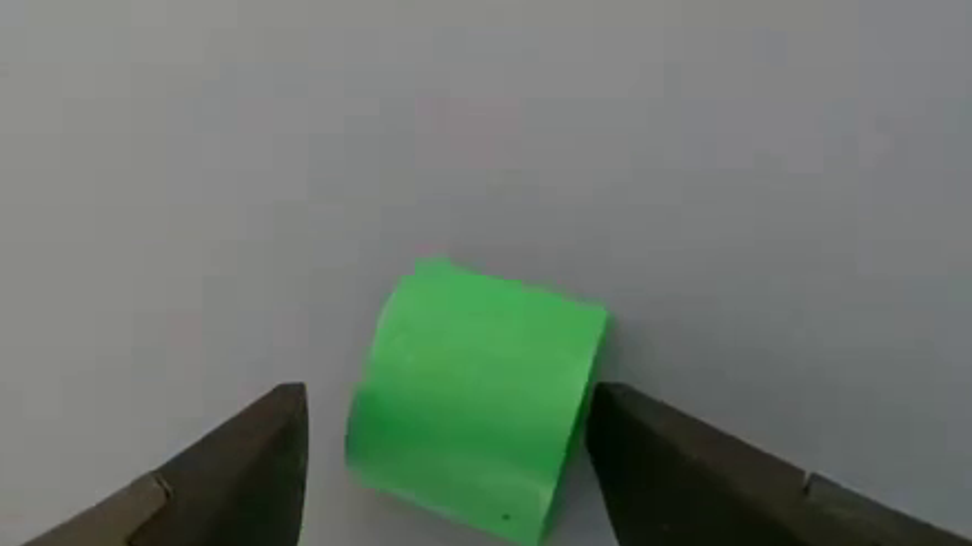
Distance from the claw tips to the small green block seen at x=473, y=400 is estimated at 1.3 cm.
